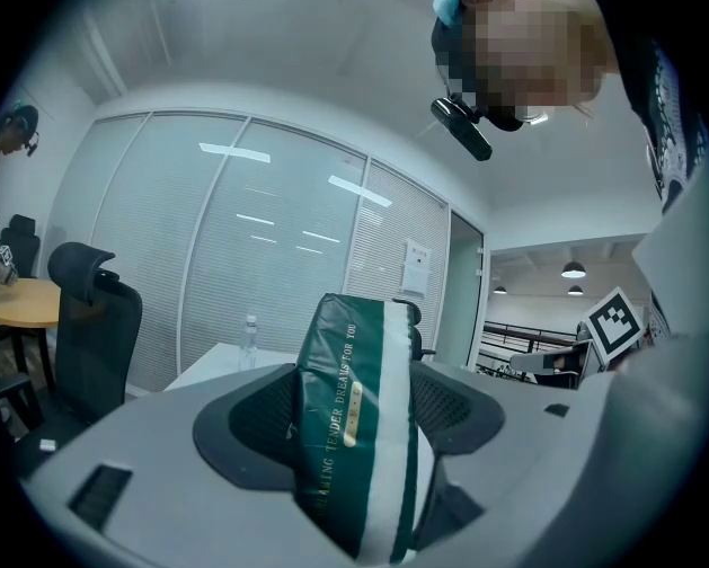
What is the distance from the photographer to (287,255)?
3.622 ft

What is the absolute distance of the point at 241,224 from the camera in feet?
3.210

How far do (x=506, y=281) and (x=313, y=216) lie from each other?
6.220 meters

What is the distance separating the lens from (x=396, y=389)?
0.077 m

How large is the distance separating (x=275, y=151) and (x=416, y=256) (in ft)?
4.950

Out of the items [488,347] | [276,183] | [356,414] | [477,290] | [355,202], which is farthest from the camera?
[488,347]

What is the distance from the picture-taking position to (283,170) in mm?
1078

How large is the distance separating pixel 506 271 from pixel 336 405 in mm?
6719

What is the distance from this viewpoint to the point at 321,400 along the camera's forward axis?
0.072 metres

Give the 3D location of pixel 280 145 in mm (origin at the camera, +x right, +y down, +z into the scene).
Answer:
(-584, -1100, 1059)

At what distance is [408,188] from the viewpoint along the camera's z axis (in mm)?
1545

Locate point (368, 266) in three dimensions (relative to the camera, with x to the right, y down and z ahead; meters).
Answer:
(0.108, -0.140, 1.347)

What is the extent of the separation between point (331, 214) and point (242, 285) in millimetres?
811

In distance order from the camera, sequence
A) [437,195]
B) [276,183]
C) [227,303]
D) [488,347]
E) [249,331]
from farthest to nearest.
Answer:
[488,347], [437,195], [276,183], [227,303], [249,331]

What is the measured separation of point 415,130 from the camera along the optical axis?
5.226ft

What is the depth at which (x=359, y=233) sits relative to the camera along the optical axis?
1.319m

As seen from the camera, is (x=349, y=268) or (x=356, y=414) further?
(x=349, y=268)

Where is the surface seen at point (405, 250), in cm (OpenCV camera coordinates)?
(46.3, -30.4, 150.2)

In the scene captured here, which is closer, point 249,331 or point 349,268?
point 249,331

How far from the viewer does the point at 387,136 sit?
147.3 centimetres

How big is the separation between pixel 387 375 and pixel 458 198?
98.70 inches

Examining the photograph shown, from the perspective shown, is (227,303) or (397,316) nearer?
(397,316)

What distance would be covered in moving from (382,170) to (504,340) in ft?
11.846
